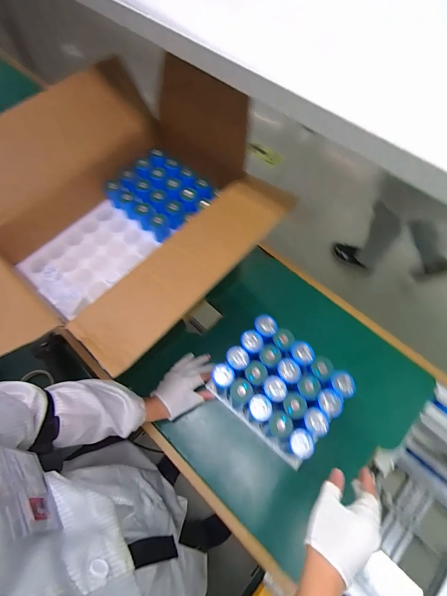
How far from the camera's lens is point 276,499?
701 mm

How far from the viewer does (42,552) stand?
305 millimetres

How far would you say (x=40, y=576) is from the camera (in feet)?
0.934

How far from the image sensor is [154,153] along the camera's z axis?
2.606 ft

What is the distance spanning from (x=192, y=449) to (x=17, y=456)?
1.282 feet

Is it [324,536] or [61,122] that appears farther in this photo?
[61,122]

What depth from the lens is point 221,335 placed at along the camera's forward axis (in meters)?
0.779

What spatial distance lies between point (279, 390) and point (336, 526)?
21.1 cm

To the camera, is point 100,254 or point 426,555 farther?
point 426,555

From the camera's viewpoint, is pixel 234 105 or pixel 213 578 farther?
pixel 213 578

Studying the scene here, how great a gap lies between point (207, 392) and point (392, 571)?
2.648ft

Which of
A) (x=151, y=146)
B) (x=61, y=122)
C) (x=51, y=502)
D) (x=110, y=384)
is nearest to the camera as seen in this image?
(x=51, y=502)

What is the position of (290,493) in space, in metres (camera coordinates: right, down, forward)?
(0.149, 0.432, 0.701)

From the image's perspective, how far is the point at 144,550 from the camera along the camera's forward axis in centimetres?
42.8

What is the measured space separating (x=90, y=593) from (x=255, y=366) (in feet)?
1.205

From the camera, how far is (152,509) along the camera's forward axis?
0.534m

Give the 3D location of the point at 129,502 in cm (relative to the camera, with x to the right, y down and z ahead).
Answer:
(-13.8, 29.9, 46.4)

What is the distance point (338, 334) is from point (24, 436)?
0.657 metres

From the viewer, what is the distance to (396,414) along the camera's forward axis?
69.7 centimetres

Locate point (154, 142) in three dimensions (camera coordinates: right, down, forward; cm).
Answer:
(-16.9, -38.3, 77.9)

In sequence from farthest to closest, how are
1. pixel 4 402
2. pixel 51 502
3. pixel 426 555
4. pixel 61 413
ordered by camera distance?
pixel 426 555 → pixel 61 413 → pixel 4 402 → pixel 51 502

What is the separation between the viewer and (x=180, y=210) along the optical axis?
71.9 cm

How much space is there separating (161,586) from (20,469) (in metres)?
0.266
